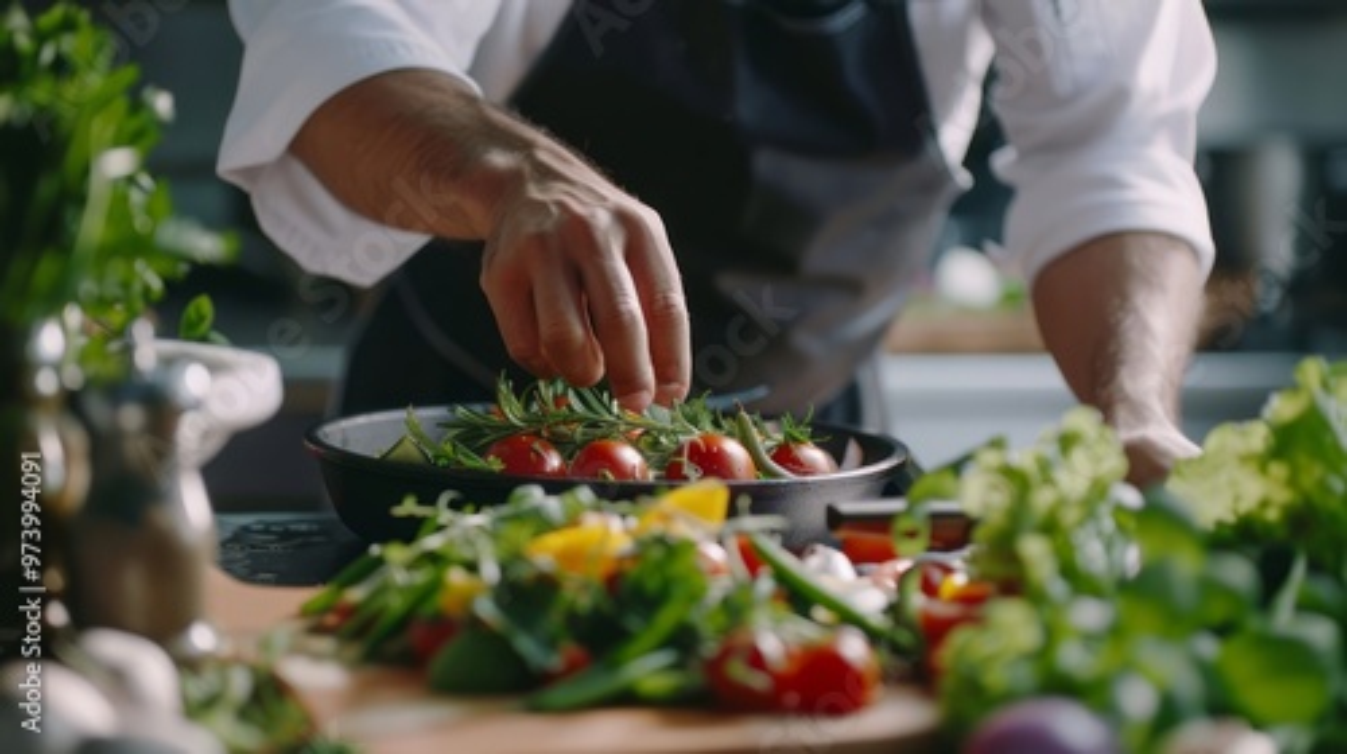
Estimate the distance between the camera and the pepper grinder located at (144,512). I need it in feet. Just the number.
3.6

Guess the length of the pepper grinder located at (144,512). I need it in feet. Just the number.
0.4

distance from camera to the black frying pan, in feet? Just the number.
4.4

